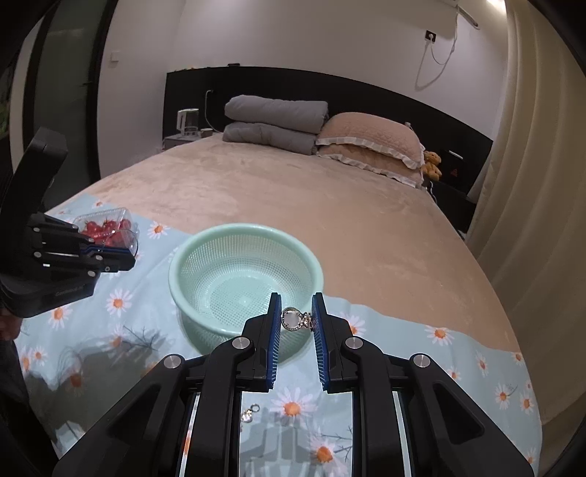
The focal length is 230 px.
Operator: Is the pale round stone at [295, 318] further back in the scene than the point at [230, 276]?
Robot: nope
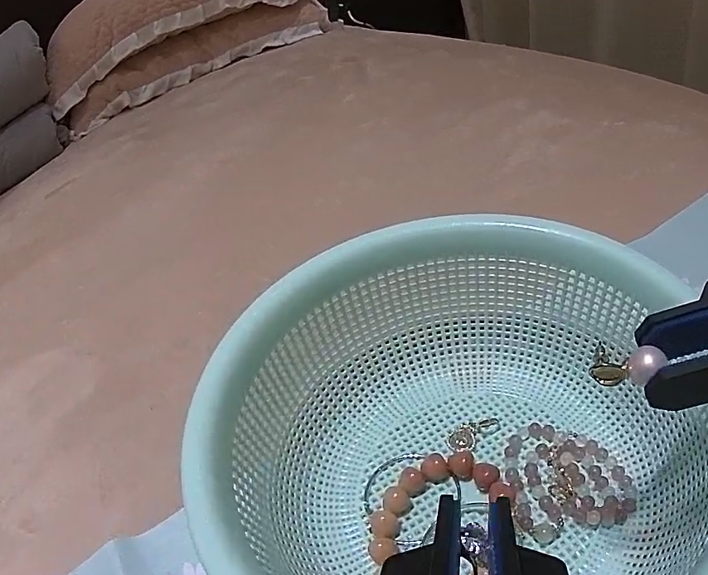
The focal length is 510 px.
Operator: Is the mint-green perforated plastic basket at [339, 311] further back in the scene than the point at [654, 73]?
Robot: nope
